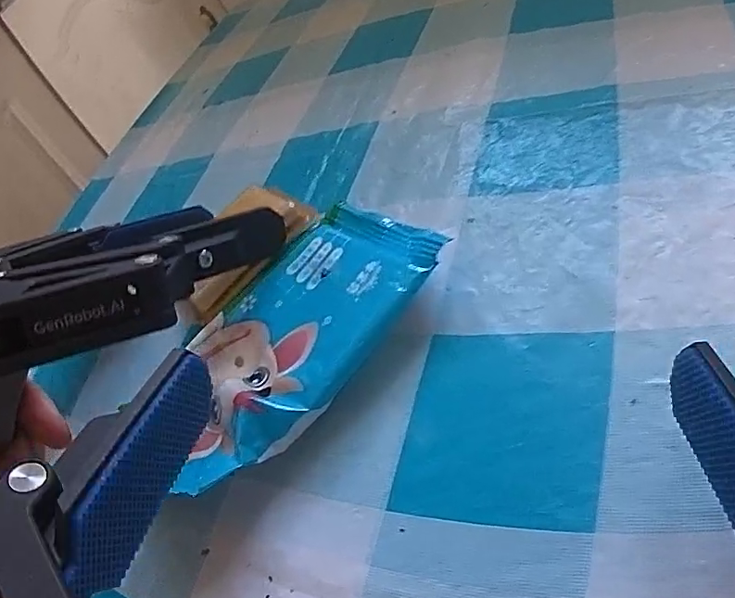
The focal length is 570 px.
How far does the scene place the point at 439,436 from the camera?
15.4 cm

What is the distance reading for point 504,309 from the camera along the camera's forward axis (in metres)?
0.169

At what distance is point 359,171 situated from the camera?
244mm

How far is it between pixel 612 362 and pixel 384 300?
0.068m

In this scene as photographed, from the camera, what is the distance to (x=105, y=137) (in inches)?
33.45

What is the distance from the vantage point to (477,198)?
0.659 ft

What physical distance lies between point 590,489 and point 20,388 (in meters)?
0.171

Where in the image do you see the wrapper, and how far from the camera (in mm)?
[322,311], 184 mm

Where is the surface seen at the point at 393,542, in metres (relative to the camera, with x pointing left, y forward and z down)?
(-0.005, 0.142, 0.065)

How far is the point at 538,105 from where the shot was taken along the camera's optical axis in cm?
21.7

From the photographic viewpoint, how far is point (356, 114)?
0.276 metres

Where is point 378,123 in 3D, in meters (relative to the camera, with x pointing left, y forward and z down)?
(-0.004, 0.261, -0.082)

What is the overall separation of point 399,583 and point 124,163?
1.164ft

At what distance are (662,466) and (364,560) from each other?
0.259 feet

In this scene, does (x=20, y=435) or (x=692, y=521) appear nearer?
(x=692, y=521)

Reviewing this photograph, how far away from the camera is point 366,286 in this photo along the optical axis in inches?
7.01

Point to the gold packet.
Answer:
(256, 203)

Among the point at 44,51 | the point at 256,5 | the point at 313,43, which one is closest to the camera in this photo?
the point at 313,43

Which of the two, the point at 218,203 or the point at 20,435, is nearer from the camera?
the point at 20,435
